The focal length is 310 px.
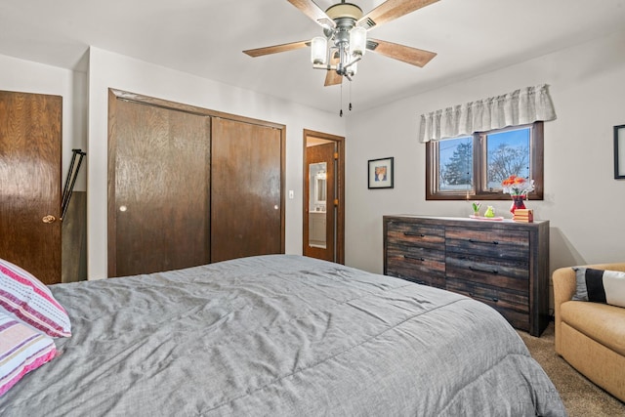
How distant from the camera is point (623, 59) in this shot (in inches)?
99.4

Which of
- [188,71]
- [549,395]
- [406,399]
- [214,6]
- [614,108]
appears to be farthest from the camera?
[188,71]

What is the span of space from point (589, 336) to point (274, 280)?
6.24ft

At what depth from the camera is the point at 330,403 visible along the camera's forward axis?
2.29ft

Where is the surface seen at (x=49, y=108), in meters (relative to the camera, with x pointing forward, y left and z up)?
(2.84, 2.41, 0.91)

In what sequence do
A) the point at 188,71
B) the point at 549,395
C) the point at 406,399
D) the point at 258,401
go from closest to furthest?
1. the point at 258,401
2. the point at 406,399
3. the point at 549,395
4. the point at 188,71

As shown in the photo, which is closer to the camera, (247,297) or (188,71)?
(247,297)

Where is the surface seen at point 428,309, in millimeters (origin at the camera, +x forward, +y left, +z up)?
(1186, -442, -384)

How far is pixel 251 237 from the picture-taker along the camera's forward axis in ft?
12.7

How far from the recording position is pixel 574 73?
275 centimetres

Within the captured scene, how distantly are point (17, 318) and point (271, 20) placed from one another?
2.29 m

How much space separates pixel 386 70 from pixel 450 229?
1731 mm

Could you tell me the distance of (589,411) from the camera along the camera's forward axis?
1.60 meters

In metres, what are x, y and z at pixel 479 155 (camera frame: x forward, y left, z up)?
(3.43, -1.85, 0.58)

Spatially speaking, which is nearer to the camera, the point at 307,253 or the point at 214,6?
the point at 214,6

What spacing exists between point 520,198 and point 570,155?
21.8 inches

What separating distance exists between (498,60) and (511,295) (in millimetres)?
2180

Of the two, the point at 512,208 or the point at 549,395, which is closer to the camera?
the point at 549,395

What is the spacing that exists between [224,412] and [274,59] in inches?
118

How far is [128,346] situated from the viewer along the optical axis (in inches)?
35.2

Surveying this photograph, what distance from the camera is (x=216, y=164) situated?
140 inches

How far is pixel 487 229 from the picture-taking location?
9.09ft

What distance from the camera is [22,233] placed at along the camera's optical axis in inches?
108
